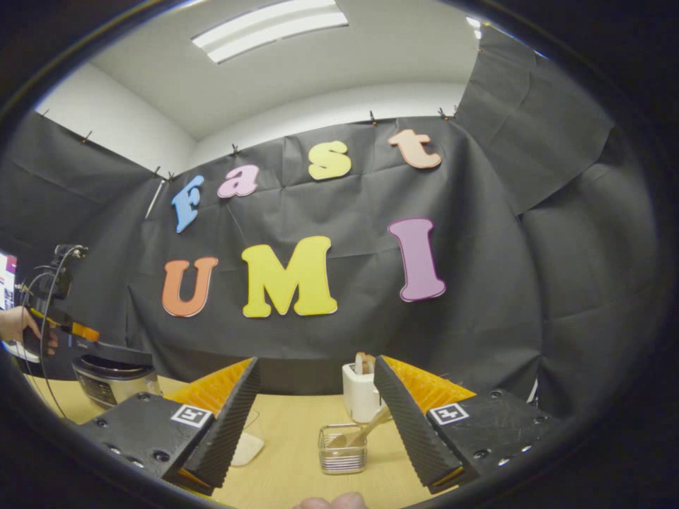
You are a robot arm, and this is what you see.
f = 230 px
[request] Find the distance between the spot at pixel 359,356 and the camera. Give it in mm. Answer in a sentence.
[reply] The estimated depth of the spot at pixel 359,356 from the camera is 583 millimetres.
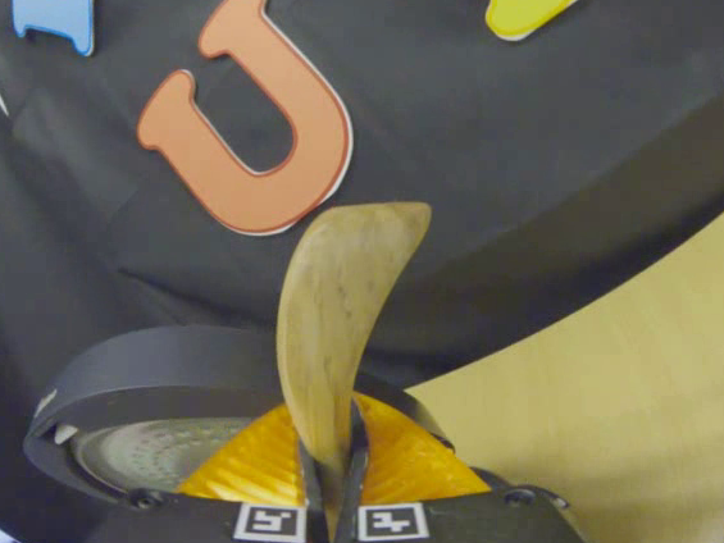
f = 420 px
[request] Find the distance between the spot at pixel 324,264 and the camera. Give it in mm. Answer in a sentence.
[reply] The estimated depth of the spot at pixel 324,264 from the camera is 95 millimetres.
